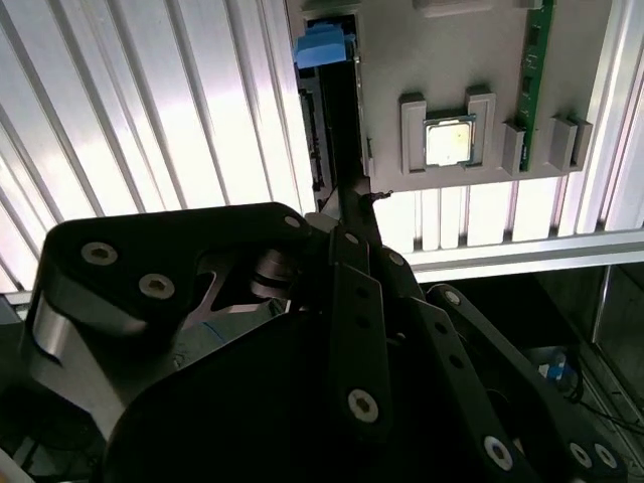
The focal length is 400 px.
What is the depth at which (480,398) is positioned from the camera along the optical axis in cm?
7.5

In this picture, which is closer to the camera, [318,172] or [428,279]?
[318,172]

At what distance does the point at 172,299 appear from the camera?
0.072 metres

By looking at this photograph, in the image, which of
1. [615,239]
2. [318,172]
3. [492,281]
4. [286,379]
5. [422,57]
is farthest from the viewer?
[492,281]

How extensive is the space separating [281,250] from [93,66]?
26.9 centimetres

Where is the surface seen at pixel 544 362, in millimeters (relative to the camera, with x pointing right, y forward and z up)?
(582, 1024, -321)

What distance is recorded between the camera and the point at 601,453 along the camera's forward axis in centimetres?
8.1

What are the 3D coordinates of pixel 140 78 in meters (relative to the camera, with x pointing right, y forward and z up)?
(-0.132, 0.289, 0.117)

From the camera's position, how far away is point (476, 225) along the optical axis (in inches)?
13.63

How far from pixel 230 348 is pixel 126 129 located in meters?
0.291

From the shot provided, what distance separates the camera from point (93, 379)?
0.231 feet

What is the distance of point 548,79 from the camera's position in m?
0.275

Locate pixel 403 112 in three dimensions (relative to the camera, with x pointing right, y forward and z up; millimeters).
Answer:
(58, 280, 90)

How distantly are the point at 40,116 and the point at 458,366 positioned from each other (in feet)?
1.152

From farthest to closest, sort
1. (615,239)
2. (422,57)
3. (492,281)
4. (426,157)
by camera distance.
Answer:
1. (492,281)
2. (615,239)
3. (426,157)
4. (422,57)

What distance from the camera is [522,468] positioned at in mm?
65

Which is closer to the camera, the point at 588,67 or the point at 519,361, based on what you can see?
the point at 519,361

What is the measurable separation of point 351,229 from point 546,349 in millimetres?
1077

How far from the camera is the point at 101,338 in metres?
0.071

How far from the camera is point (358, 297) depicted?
90 mm

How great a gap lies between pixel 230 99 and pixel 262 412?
272 mm
